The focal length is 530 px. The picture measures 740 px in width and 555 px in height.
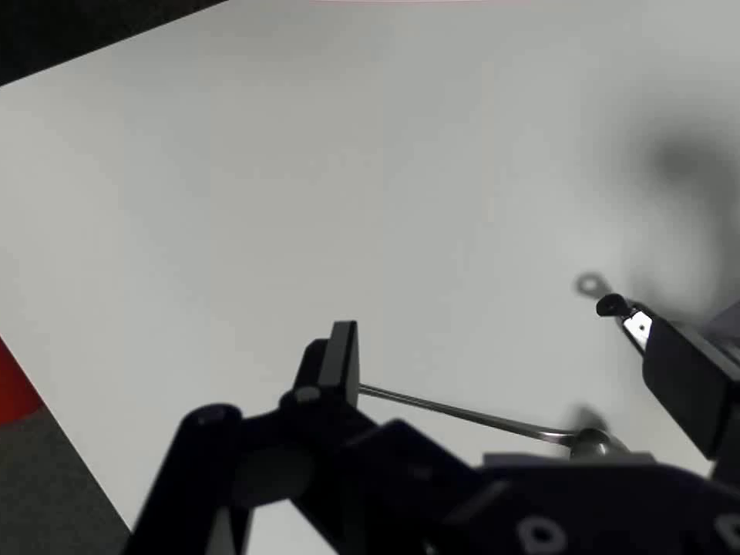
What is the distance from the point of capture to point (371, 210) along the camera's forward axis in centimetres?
46.5

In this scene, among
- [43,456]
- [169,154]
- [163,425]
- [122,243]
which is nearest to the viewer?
[169,154]

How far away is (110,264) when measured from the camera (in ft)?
1.790

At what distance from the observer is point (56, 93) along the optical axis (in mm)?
479

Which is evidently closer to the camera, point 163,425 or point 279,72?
point 279,72

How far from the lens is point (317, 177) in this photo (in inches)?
18.19

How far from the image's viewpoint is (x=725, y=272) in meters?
0.426

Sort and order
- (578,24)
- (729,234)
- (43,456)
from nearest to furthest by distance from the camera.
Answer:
(578,24) < (729,234) < (43,456)

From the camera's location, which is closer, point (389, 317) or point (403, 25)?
point (403, 25)

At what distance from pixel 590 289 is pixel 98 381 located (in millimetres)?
541

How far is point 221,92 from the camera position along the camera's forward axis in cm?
44.8

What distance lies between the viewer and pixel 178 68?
0.447 metres

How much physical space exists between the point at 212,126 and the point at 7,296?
0.323 m

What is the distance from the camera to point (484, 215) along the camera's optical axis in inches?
17.57

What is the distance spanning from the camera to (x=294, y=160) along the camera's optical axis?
0.460 metres

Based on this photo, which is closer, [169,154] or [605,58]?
[605,58]

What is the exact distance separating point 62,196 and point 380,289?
31.7cm

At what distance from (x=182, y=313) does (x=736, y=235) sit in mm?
514

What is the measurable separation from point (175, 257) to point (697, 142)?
467mm

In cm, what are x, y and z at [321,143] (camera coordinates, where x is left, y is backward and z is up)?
(4.1, -44.9, 11.3)

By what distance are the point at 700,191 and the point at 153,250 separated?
1.611 feet

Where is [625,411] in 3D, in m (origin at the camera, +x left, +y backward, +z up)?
(-0.248, -0.498, -0.130)

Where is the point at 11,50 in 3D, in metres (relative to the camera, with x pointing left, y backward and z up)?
(0.824, -1.267, 0.524)
